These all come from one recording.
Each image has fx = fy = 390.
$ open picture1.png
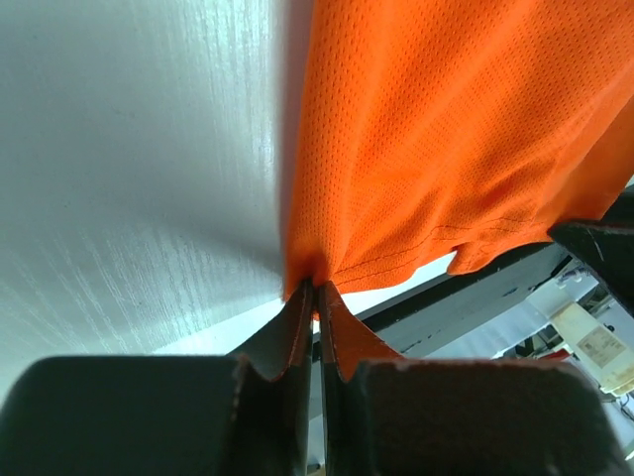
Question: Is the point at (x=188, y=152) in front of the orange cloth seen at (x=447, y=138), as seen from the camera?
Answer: Yes

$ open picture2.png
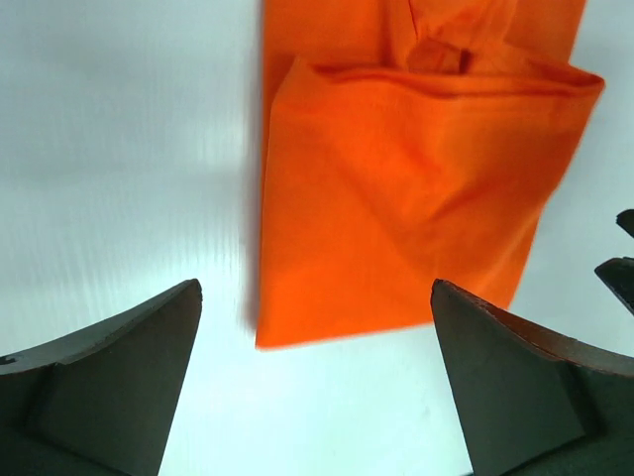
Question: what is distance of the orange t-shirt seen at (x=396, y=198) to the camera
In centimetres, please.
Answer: 24.8 cm

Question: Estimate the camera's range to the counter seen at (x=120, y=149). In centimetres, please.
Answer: 19.2 cm

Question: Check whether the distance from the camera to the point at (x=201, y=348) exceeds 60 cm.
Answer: No

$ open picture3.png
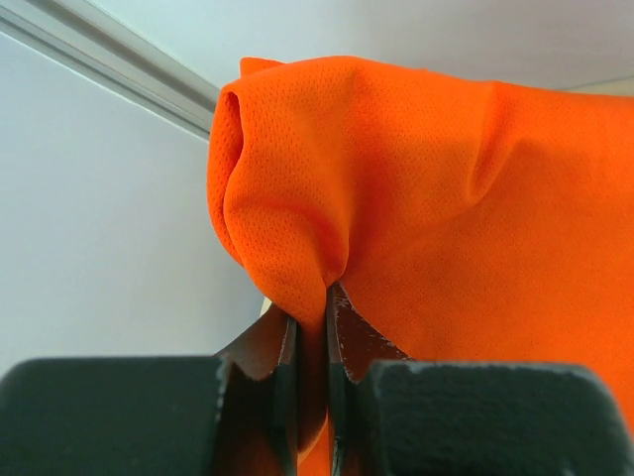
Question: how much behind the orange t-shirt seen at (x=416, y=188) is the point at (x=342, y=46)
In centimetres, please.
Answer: 9.8 cm

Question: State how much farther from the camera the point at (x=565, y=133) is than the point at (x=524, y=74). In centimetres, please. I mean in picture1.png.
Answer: 3.1 cm

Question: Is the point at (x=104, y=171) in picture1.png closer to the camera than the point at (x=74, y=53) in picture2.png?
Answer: Yes

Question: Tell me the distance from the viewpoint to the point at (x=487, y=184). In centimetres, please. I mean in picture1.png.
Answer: 17.4 cm

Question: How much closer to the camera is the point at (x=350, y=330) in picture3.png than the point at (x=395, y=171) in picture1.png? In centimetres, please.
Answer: 3.6 cm

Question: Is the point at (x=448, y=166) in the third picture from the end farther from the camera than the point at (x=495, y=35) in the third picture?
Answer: No

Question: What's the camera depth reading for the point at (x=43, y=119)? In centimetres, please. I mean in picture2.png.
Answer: 17.7 cm

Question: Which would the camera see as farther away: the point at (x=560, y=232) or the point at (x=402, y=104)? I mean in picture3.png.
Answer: The point at (x=560, y=232)

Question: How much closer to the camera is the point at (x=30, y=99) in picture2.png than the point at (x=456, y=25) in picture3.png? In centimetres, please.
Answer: 2.9 cm

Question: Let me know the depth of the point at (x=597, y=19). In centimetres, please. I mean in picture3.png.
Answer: 17.9 cm

